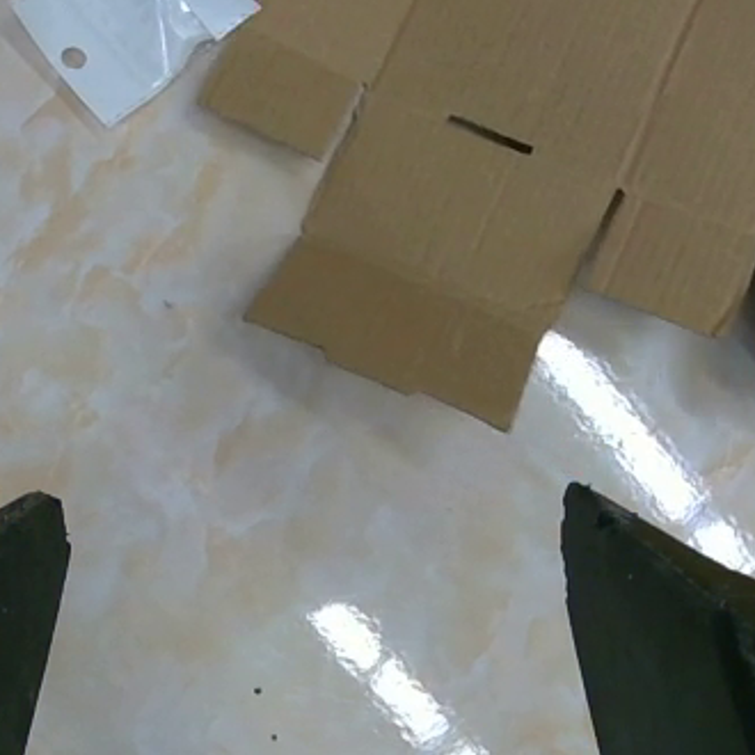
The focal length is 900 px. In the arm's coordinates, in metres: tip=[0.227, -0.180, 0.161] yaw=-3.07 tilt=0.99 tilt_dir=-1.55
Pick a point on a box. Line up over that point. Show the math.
Box: at (634, 67)
Going straight down, the gripper lands at: (278, 510)
Error right in the picture ≈ 0.117 m
Error up in the picture ≈ 0.145 m
Picture right, in the arm's axes = (cos(yaw), sin(yaw)) = (cos(-3.07), sin(-3.07)) = (-0.997, -0.072)
Picture up, in the arm's axes = (-sin(yaw), cos(yaw)) = (0.072, -0.997)
Move = error right · picture right + error up · picture up = 0.117 · (-0.997, -0.072) + 0.145 · (0.072, -0.997) = (-0.106, -0.153) m
Goal = tip + move = (0.227, -0.180) + (-0.106, -0.153) = (0.121, -0.333) m
Distance to move = √((-0.106)² + (-0.153)²) = 0.186 m
Already lined up (within 0.02 m)? 0.186 ≥ 0.02, so no
